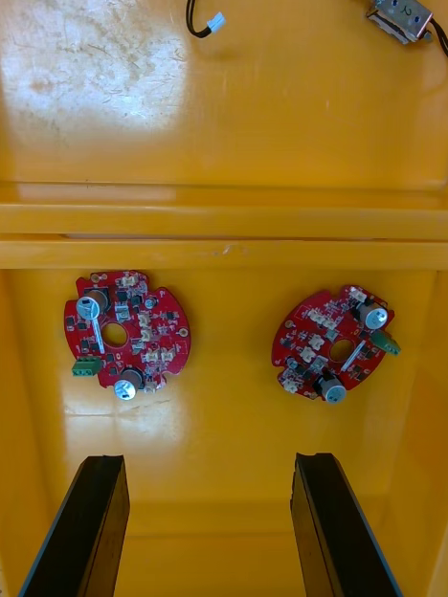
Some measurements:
[INFO] pixel x=230, y=312 distance from lens: 27 centimetres
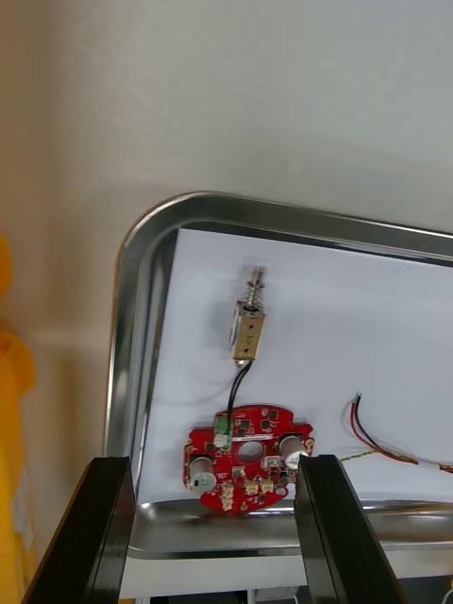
[INFO] pixel x=364, y=381 distance from lens: 25 centimetres
